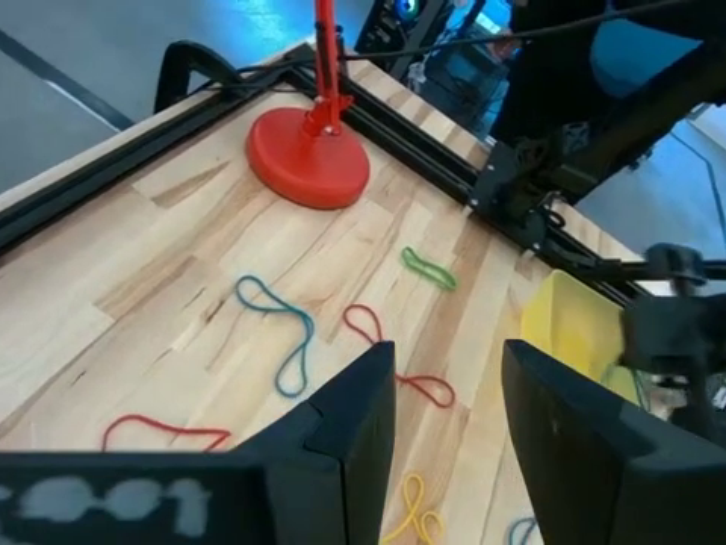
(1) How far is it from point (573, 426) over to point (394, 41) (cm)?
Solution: Best guess: 264.9 centimeters.
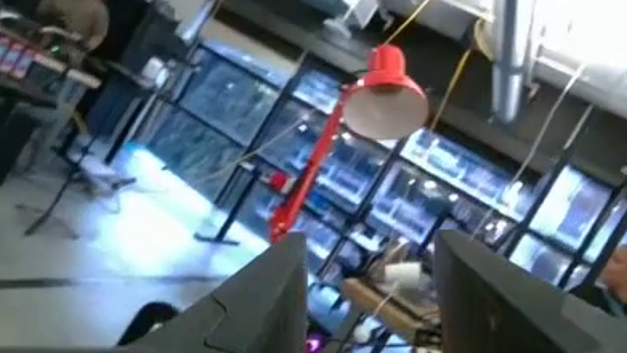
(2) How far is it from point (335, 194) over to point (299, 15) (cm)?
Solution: Best guess: 187.7 centimeters.
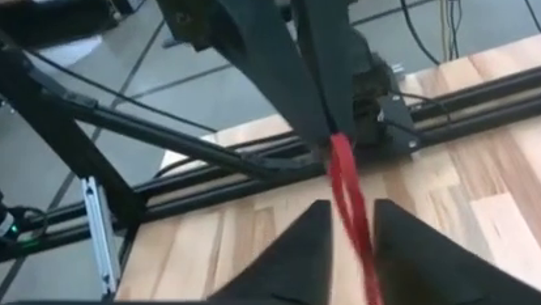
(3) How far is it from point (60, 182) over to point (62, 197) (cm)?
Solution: Best guess: 16.1 centimeters.
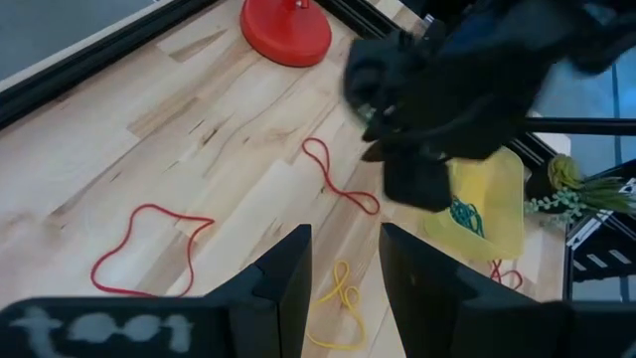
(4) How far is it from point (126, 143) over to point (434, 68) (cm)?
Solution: Best guess: 33.5 centimeters.
